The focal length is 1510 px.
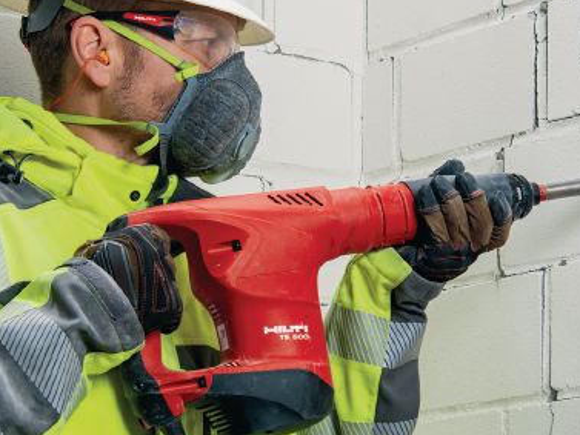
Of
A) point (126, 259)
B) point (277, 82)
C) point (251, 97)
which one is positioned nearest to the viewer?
point (126, 259)

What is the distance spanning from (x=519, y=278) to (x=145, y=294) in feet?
2.90

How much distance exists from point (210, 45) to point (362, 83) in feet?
2.42

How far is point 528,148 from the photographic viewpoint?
2.71 m

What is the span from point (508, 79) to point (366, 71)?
448 mm

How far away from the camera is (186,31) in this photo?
247cm

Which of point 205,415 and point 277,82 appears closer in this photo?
point 205,415

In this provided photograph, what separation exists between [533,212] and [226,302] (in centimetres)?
70

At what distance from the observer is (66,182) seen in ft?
7.82

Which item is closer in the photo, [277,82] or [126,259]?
[126,259]

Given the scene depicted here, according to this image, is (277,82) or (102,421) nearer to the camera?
(102,421)

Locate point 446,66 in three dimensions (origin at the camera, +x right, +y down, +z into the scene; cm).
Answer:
(31, -29, 294)

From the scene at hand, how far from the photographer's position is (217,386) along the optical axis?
2.15 meters

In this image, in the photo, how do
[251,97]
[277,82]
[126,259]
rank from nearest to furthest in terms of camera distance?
1. [126,259]
2. [251,97]
3. [277,82]

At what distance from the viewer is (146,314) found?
6.83ft

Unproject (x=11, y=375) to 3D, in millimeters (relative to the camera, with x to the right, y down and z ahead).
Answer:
(-354, 202, 1949)

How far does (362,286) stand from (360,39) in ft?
2.90

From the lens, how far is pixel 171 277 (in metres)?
2.10

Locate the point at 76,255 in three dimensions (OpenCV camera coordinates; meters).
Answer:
(-0.30, 0.05, 2.11)

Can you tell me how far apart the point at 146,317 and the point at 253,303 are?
7.7 inches

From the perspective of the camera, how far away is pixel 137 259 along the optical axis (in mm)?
2054

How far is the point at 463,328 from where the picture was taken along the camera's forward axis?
2.82m

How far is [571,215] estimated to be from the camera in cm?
259
